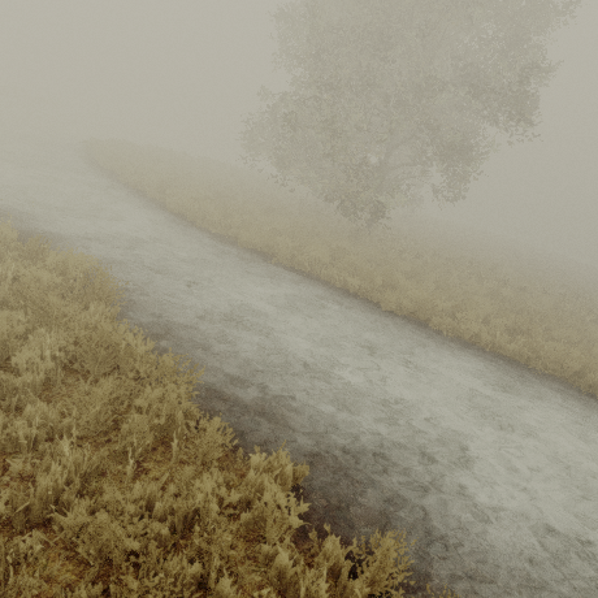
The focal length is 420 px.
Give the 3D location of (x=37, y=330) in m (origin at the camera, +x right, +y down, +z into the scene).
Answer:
(-3.33, 0.40, 5.65)

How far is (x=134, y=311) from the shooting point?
759 centimetres

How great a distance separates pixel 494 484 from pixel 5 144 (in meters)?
23.7

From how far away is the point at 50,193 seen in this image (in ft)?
45.8

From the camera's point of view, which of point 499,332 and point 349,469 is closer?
point 349,469

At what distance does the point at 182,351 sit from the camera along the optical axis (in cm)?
671

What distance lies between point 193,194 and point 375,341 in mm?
10800

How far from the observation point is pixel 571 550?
15.7 feet

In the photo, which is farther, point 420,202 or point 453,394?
point 420,202

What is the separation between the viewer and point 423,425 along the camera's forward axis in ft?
21.4

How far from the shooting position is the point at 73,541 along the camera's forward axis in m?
3.41

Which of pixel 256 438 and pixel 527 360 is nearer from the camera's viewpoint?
pixel 256 438

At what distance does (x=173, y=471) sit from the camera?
4.40 m

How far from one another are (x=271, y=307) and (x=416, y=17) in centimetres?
1308

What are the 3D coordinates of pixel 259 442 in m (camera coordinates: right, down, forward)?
(-0.46, 1.74, 5.16)

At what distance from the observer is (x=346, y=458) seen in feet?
17.4

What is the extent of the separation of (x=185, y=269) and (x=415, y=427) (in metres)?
6.62

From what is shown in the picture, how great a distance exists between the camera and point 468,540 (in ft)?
14.9

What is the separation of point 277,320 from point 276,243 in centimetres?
514

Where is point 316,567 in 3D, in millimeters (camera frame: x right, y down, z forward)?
(164, 2282, 3607)

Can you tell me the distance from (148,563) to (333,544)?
1.62 metres

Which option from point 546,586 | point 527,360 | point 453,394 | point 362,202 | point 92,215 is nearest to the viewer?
point 546,586

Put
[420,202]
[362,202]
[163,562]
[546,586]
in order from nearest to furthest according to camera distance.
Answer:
[163,562]
[546,586]
[362,202]
[420,202]
